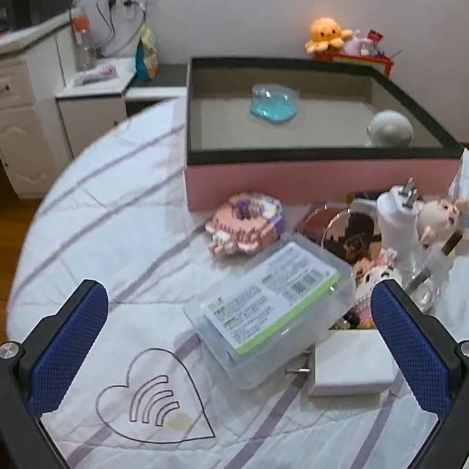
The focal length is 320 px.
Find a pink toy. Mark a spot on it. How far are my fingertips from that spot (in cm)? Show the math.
Where the fingertips would meet: pixel (236, 273), depth ≈ 13.1 cm
Pink toy: pixel (248, 222), depth ≈ 23.0 cm
Forward = object depth − fingertip depth = 23.0 − 13.1 = 9.9 cm
Right of the fingertips ≈ 0.9 cm
Down from the fingertips ≈ -1.2 cm
Distance = √(forward² + right² + down²) = √(9.9² + 0.9² + (-1.2)²) = 10.0 cm
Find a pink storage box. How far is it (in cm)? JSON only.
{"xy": [314, 157], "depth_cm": 25.0}
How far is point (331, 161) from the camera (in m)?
0.255
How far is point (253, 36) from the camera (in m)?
1.347
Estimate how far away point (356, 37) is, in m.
1.184
